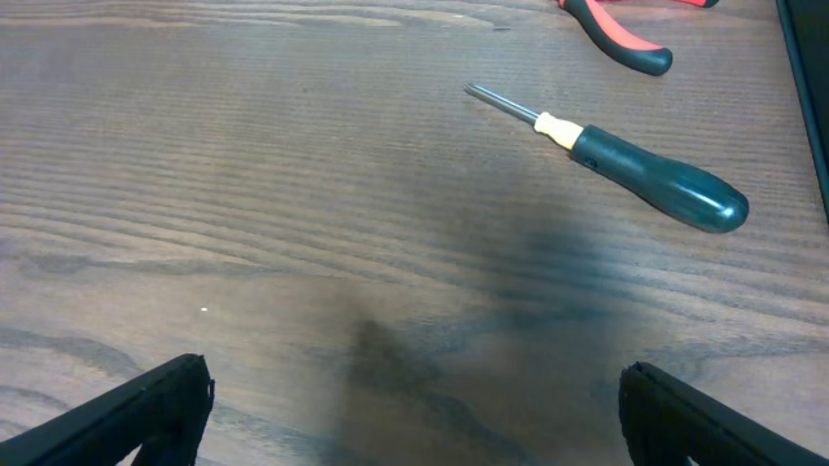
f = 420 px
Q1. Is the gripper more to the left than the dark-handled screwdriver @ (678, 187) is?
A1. Yep

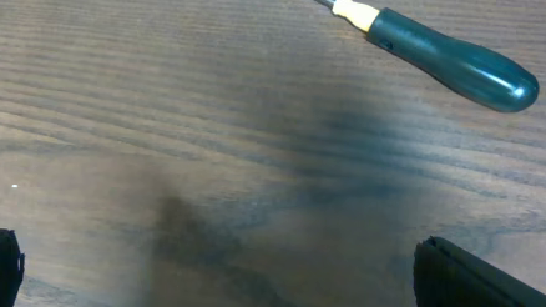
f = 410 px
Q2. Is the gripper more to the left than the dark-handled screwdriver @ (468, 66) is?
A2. Yep

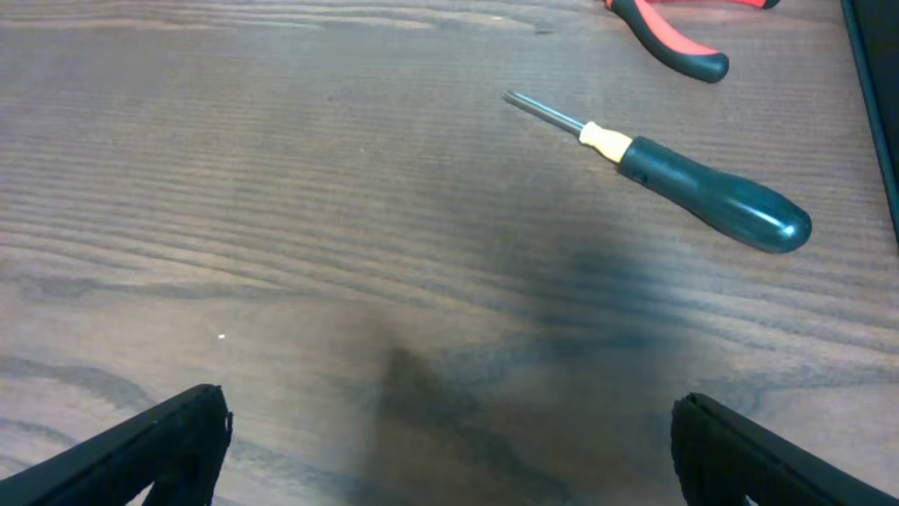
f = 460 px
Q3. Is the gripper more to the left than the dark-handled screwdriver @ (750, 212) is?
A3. Yep

